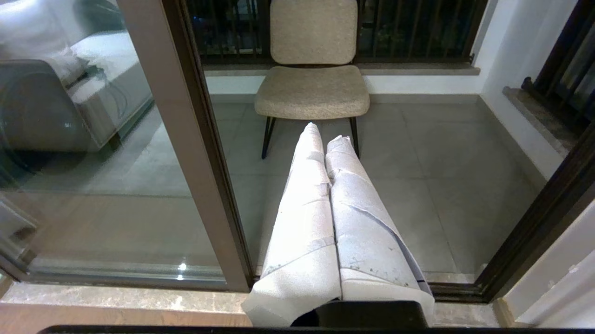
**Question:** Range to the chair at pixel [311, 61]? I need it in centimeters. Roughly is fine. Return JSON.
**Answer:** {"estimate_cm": 192}

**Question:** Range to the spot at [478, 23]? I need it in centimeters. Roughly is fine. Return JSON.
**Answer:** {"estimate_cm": 193}

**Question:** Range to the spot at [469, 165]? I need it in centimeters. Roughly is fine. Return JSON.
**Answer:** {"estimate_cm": 171}

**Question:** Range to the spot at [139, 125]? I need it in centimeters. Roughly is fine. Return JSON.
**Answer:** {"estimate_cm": 70}

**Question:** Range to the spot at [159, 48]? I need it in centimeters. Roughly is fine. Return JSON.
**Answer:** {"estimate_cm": 54}

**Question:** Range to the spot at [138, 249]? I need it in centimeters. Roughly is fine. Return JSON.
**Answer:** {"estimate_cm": 110}

